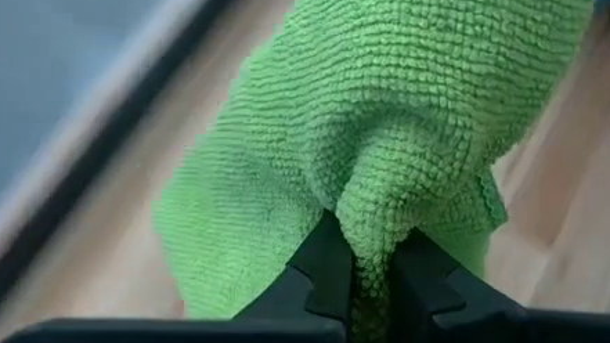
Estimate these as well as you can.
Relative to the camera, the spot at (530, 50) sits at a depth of 0.081 metres.
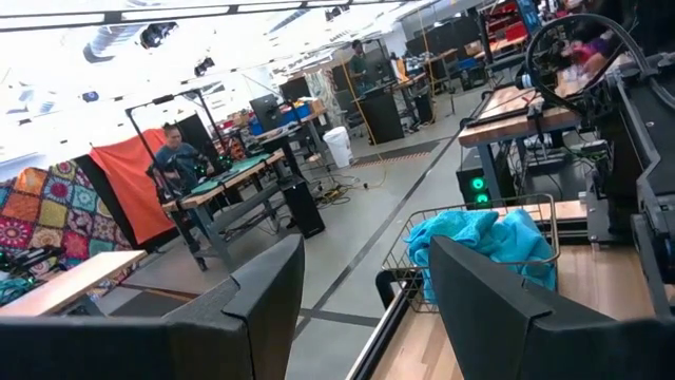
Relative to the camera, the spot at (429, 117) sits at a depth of 5.910 metres.
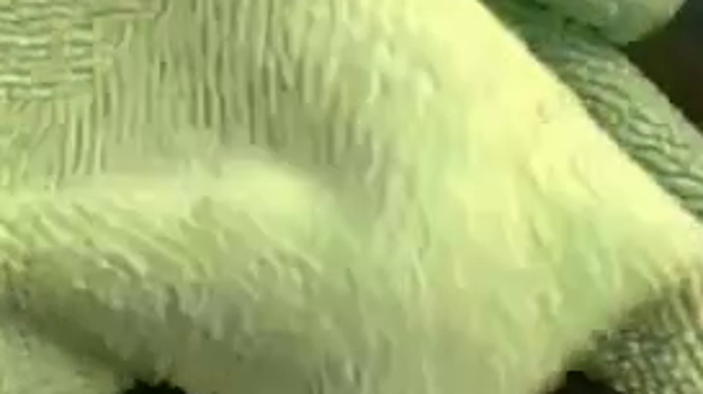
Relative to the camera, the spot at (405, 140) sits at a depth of 0.083 metres.
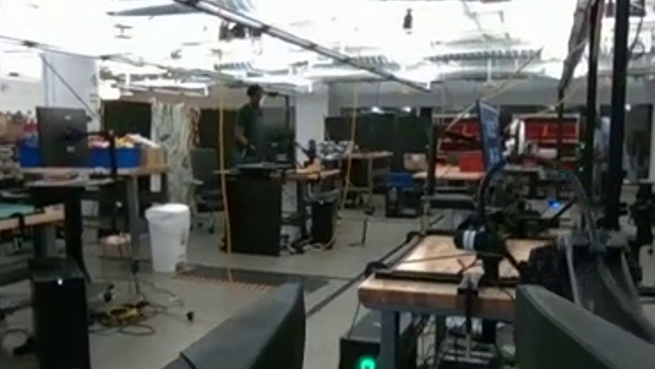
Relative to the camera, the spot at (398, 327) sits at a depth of 1.928 metres.
